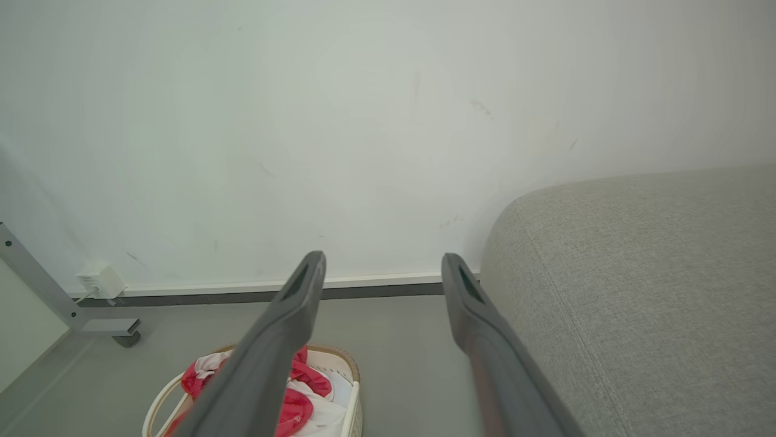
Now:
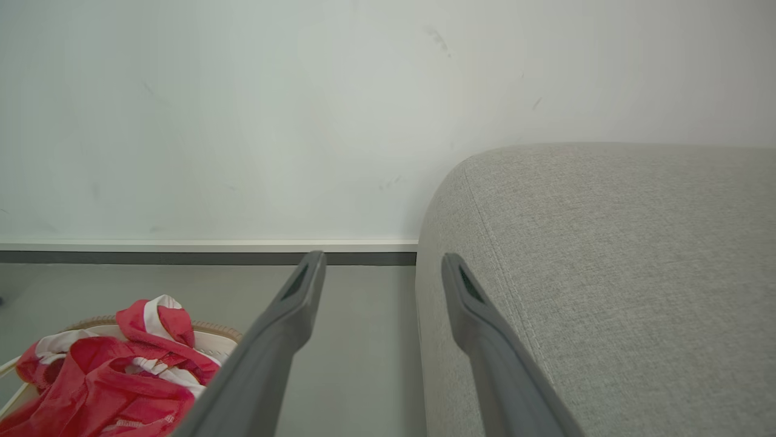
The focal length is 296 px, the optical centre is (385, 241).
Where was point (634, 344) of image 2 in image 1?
[653, 328]
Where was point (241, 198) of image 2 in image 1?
[328, 244]
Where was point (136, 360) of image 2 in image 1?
hidden
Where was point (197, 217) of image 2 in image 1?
[292, 261]
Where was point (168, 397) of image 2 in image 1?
[293, 402]
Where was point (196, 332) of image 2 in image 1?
[309, 351]
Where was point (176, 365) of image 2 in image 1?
[295, 378]
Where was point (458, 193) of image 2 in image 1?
[513, 229]
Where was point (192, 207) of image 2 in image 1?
[289, 253]
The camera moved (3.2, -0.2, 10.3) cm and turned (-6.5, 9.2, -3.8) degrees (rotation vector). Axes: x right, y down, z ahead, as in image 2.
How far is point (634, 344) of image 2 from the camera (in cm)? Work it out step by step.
Match in image 1: (653, 328)
Lens distortion: too large to triangulate
Depth by eye ≈ 15.0 cm
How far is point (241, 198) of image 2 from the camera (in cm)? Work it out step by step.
Match in image 1: (328, 244)
Lens distortion: small
Corrected for the turn = (328, 244) rotated by (6.5, -9.2, 3.8) degrees = (277, 204)
Parallax in x = 277 - 241 = 36 px
Pixels from centre = 277 - 385 = -108 px
Depth = (focal length · move right - pixels from centre · move ahead) / parallax = (296 · 3.2 - (-108) · 10.3) / 36 = (947.2 - (-1112.4)) / 36 = 2059.6 / 36 = 57.2 cm
